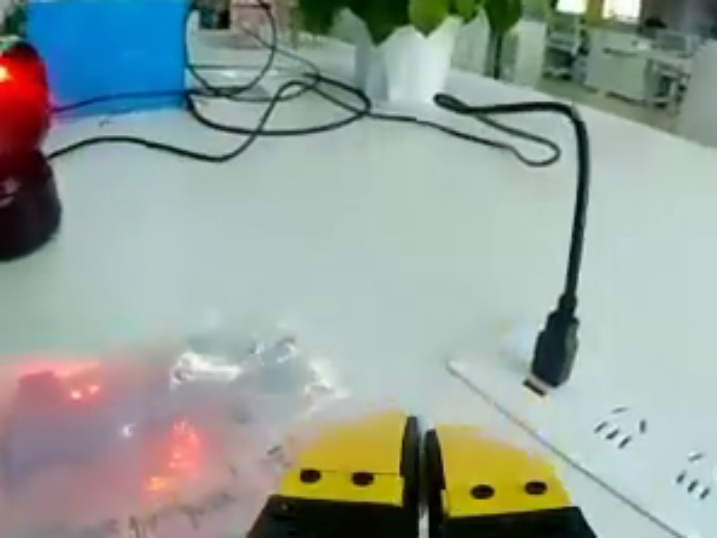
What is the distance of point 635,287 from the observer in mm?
288

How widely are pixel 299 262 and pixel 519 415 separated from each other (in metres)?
0.16

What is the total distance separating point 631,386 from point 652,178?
0.34 meters

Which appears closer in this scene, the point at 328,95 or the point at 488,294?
the point at 488,294

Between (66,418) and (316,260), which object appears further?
(316,260)

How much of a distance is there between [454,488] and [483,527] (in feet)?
0.04

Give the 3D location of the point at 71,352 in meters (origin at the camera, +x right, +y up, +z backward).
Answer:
(-0.143, -0.046, -0.225)

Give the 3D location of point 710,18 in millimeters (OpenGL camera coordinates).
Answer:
(3544, 2461, -3850)

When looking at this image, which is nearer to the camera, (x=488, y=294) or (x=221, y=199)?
(x=488, y=294)

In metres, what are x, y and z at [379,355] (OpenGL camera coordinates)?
(0.009, -0.041, -0.242)

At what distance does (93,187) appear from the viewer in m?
0.40

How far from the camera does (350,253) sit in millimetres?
323

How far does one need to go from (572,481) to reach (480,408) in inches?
2.04

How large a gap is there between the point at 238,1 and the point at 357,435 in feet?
4.14

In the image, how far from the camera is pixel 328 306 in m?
0.27

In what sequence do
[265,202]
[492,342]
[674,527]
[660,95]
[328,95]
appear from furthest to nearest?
[660,95] > [328,95] > [265,202] > [492,342] > [674,527]

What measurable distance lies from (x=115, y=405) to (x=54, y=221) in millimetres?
178

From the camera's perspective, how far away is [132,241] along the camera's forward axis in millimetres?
324

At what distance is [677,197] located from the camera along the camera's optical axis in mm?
423

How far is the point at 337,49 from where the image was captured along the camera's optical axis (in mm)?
1080

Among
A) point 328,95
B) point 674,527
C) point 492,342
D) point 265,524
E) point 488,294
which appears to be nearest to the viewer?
point 265,524

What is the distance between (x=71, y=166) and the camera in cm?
43.6

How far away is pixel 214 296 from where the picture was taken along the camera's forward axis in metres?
0.28
